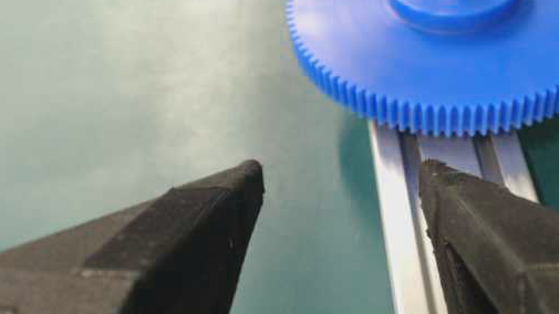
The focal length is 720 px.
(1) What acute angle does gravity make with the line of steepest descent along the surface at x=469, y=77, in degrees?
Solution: 89
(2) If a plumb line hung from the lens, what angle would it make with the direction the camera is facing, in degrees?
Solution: 43
